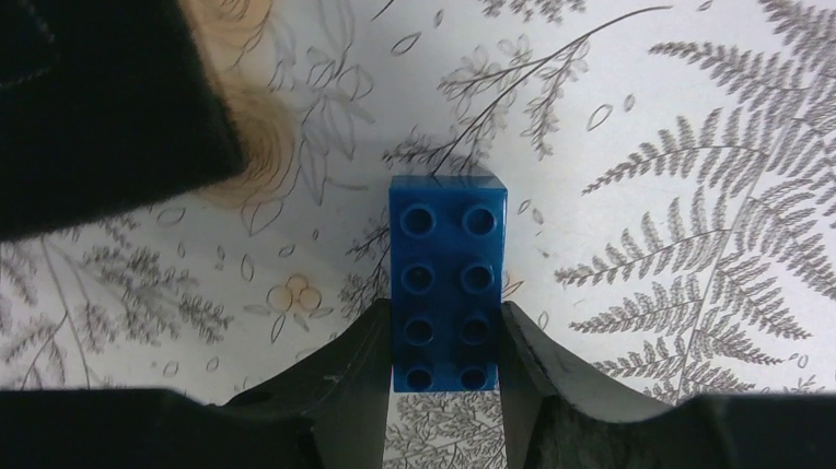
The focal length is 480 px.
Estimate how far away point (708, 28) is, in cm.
13.1
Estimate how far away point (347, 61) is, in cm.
13.3
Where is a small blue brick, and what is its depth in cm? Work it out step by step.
Location: (445, 208)
Edges: (392, 284), (501, 284)
Apparent span = 501 - 392 = 109 px
True span: about 3.1 cm
Depth = focal length * true span / apparent span = 480 * 3.1 / 109 = 13.7 cm
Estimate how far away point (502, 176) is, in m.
0.144
